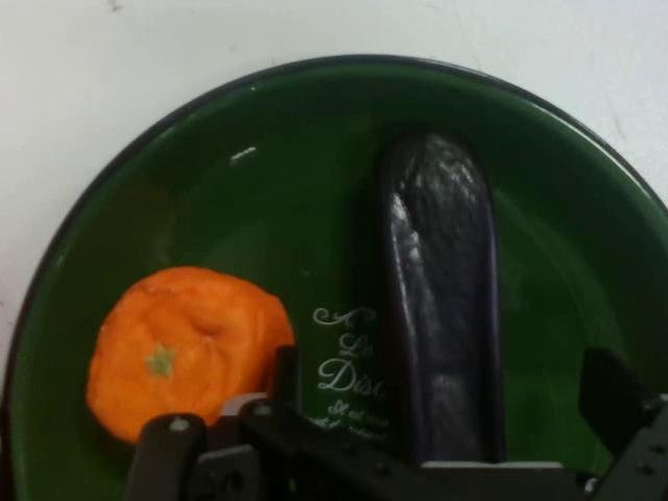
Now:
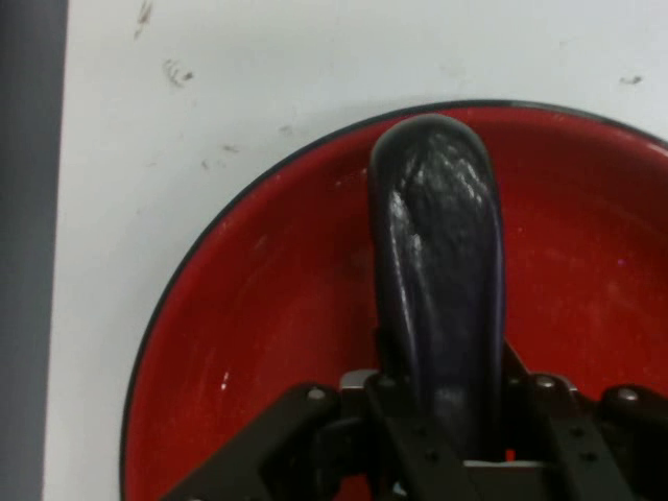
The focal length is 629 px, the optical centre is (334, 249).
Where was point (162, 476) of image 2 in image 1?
out of view
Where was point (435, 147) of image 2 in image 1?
moved
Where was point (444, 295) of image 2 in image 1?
moved
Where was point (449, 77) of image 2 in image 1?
out of view
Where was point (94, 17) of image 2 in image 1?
out of view
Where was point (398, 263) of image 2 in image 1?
moved
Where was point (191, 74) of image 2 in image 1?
out of view
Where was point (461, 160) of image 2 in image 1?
moved
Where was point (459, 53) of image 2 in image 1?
out of view
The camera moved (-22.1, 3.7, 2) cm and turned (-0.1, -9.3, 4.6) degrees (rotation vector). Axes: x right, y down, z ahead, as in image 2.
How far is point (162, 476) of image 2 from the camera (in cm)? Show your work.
In image 1: out of view, so can't triangulate
Estimated depth ~ 23.4 cm
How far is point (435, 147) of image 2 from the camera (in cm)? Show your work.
In image 1: it moved, so can't triangulate
Estimated depth ~ 16.5 cm
